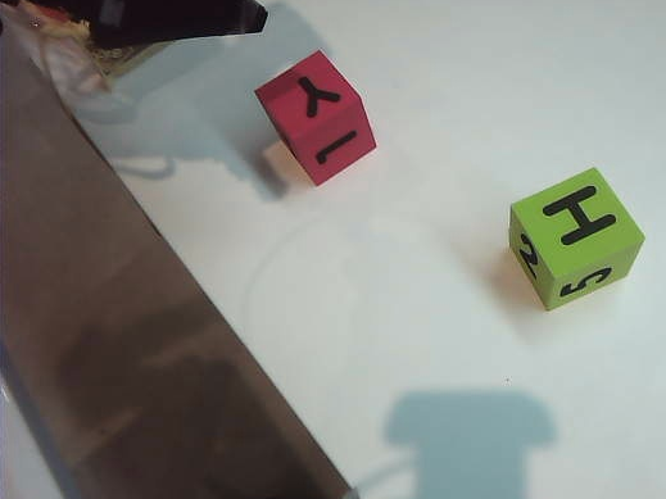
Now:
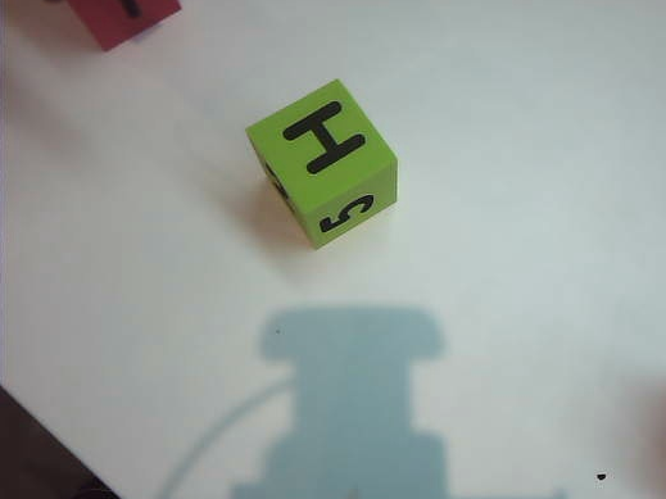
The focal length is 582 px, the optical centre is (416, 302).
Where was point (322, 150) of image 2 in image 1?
[576, 226]
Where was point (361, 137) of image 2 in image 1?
[612, 217]
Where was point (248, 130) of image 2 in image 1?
[512, 205]
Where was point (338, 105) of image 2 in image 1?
[593, 189]
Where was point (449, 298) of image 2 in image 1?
out of view
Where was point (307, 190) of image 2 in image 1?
[559, 258]
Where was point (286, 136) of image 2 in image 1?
[546, 212]
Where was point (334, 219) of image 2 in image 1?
[573, 286]
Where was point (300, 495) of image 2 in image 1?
out of view
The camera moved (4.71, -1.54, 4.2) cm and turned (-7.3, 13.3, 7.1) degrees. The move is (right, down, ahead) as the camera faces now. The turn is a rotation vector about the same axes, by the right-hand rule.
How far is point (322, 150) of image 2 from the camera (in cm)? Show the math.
In image 1: (576, 226)
Lens distortion: small
With the camera's turn undone = (576, 226) rotated by (7.3, -13.3, -7.1) degrees = (425, 142)
Parallax in x = 425 - 322 = 103 px
Pixels from centre = 425 - 416 = 9 px
Depth = (focal length * move right - pixels from centre * move ahead) / parallax = (582 * 4.71 - 9 * 4.2) / 103 = (2741.22 - 37.8) / 103 = 2703.42 / 103 = 26.2 cm
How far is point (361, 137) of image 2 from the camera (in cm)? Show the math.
In image 1: (612, 217)
Lens distortion: small
With the camera's turn undone = (612, 217) rotated by (7.3, -13.3, -7.1) degrees = (458, 130)
Parallax in x = 458 - 361 = 97 px
Pixels from centre = 458 - 416 = 42 px
Depth = (focal length * move right - pixels from centre * move ahead) / parallax = (582 * 4.71 - 42 * 4.2) / 97 = (2741.22 - 176.4) / 97 = 2564.82 / 97 = 26.4 cm
